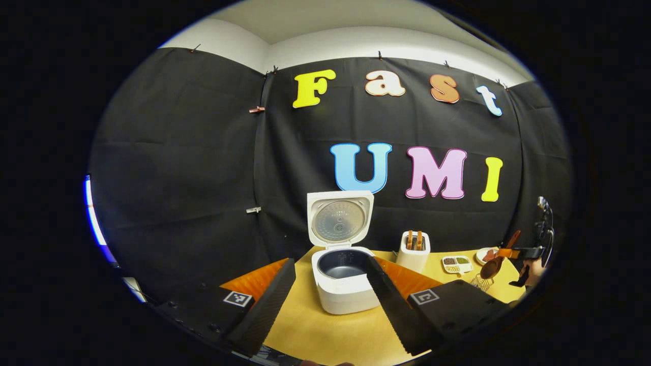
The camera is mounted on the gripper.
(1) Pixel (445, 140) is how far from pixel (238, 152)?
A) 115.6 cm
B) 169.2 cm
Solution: A
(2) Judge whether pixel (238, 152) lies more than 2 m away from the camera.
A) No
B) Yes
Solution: A
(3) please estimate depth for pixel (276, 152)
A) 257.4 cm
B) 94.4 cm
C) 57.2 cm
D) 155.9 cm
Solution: B
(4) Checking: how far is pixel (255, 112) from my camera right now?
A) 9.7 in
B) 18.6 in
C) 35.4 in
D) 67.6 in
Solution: C
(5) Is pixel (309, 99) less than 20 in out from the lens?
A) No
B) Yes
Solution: A
